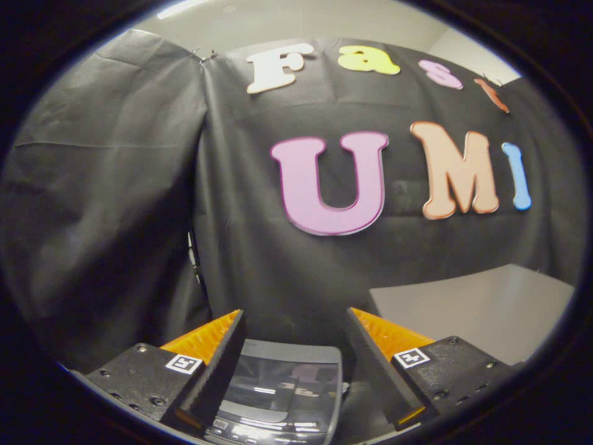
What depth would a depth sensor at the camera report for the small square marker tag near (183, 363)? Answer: Close to 2.3 inches.
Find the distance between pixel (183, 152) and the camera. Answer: 17.9 inches or so.
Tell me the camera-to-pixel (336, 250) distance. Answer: 18.9 inches or so.
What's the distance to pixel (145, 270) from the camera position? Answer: 14.2 inches or so.
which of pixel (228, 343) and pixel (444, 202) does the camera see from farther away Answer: Farther: pixel (444, 202)
